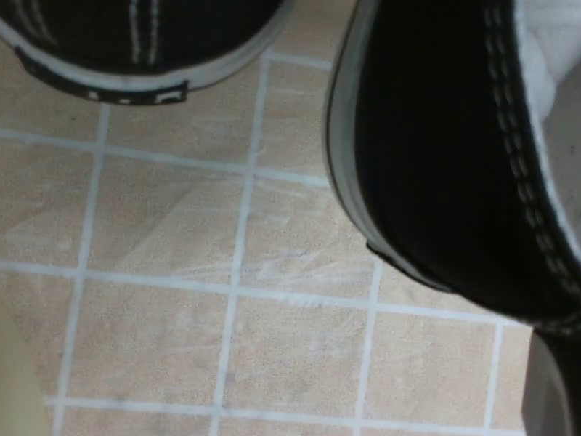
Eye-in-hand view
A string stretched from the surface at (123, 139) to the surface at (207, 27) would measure 11.7 cm.
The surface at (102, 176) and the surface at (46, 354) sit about 5.7 cm from each other.
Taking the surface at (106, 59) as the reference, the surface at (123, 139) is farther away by 10.7 cm.
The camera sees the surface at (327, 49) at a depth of 22.3 cm.
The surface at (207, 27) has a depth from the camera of 10.0 cm.
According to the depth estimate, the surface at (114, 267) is 20.9 cm from the camera.
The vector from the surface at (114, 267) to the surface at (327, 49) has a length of 10.1 cm.
